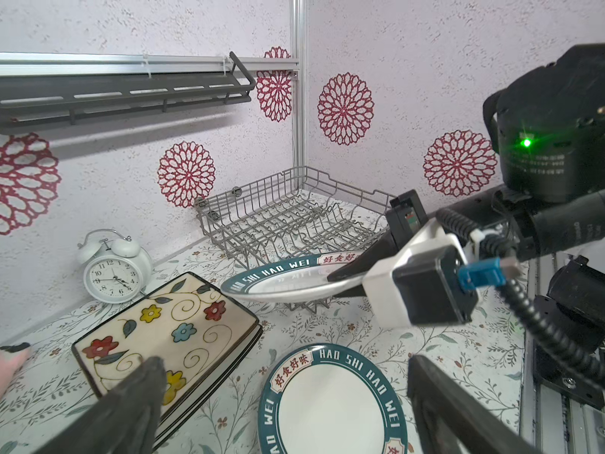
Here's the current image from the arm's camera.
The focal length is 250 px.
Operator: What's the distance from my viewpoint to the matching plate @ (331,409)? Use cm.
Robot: 34.9 cm
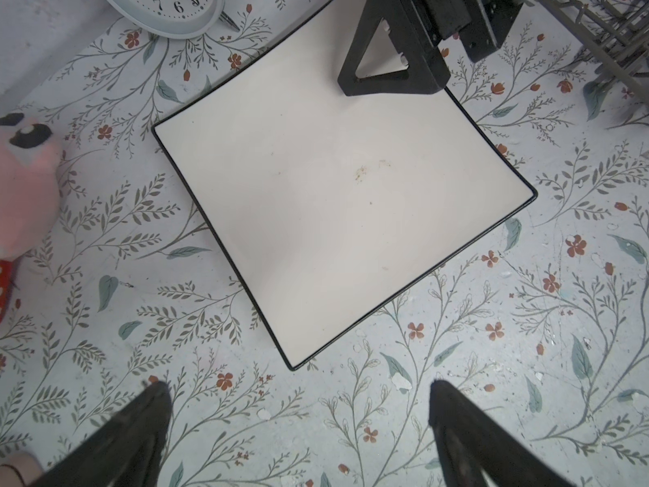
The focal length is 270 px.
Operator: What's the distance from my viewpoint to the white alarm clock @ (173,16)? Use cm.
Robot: 23.0 cm
